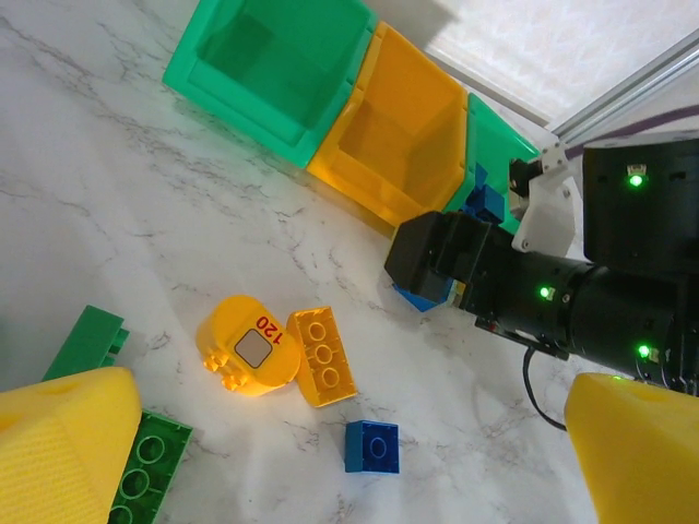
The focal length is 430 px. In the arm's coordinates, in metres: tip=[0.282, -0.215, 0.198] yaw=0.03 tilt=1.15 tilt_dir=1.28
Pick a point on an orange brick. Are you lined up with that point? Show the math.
Orange brick: pixel (322, 355)
Spot straight below the gripper: (164, 454)
Offset right in the picture ≈ 0.092 m
Offset up in the picture ≈ 0.070 m
Picture right, in the arm's axes = (cos(yaw), sin(yaw)) = (cos(0.03), sin(0.03)) = (1.000, 0.030)
Picture up, in the arm's axes = (-sin(yaw), cos(yaw)) = (-0.030, 1.000)
Move = offset right * picture right + offset up * picture up = 0.092 * (1.000, 0.030) + 0.070 * (-0.030, 1.000) = (0.090, 0.073) m
Goal = tip + move = (0.282, -0.215) + (0.090, 0.073) = (0.372, -0.142) m
Distance to move = sqrt(0.090^2 + 0.073^2) = 0.116 m
Lined up (within 0.02 m)? 0.116 >= 0.02, so no
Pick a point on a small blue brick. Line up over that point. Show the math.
Small blue brick: pixel (372, 445)
Spot straight below the gripper: (164, 454)
Offset right in the picture ≈ 0.135 m
Offset up in the picture ≈ 0.015 m
Picture right, in the arm's axes = (cos(yaw), sin(yaw)) = (cos(0.03), sin(0.03)) = (1.000, 0.030)
Picture up, in the arm's axes = (-sin(yaw), cos(yaw)) = (-0.030, 1.000)
Move = offset right * picture right + offset up * picture up = 0.135 * (1.000, 0.030) + 0.015 * (-0.030, 1.000) = (0.135, 0.019) m
Goal = tip + move = (0.282, -0.215) + (0.135, 0.019) = (0.417, -0.196) m
Distance to move = sqrt(0.135^2 + 0.019^2) = 0.136 m
Lined up before moving (within 0.02 m)? 0.136 >= 0.02, so no
